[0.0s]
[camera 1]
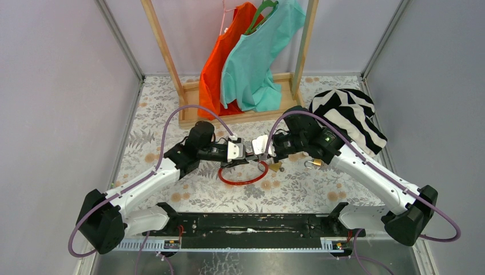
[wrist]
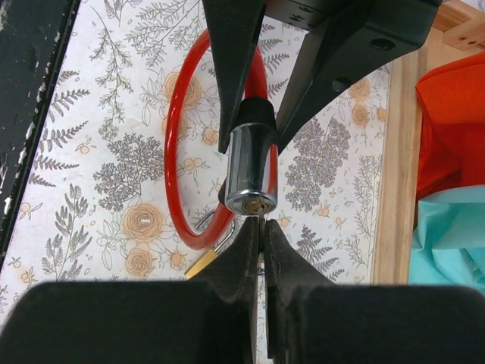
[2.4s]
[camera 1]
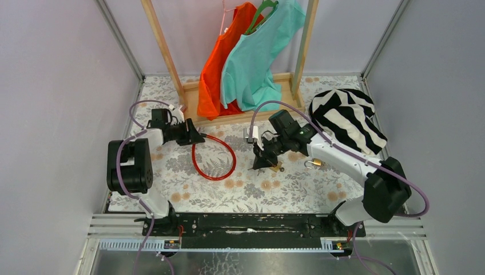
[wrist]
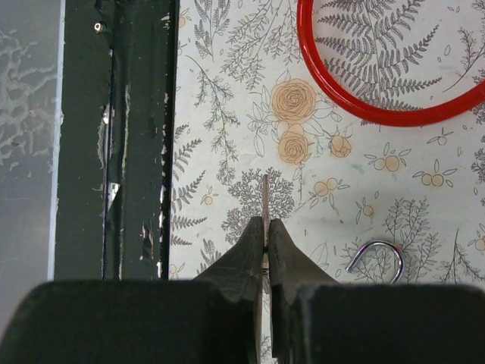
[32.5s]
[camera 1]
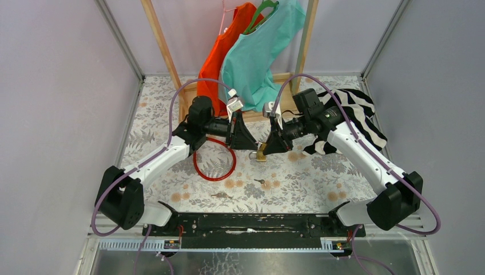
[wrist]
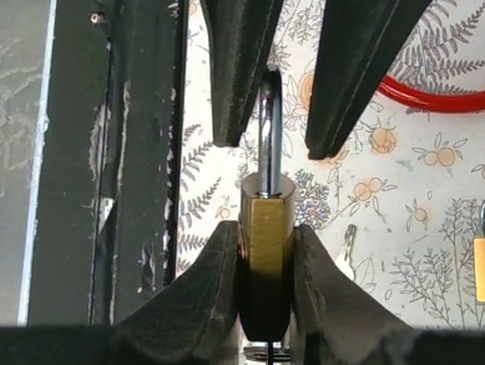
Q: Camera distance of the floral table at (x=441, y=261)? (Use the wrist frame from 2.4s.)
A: Around 242 millimetres.
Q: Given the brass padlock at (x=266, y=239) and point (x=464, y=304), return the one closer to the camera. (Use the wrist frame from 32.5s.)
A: the brass padlock at (x=266, y=239)
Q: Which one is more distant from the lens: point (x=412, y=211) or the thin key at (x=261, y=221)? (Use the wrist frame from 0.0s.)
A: Point (x=412, y=211), by depth.
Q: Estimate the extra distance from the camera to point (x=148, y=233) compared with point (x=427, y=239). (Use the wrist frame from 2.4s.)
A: 74 millimetres.
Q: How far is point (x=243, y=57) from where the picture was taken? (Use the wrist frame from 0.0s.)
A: 133 millimetres from the camera.
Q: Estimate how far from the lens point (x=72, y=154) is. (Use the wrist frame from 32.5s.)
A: About 453 millimetres from the camera.
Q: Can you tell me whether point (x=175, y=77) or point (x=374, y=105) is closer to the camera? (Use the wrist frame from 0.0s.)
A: Point (x=175, y=77).
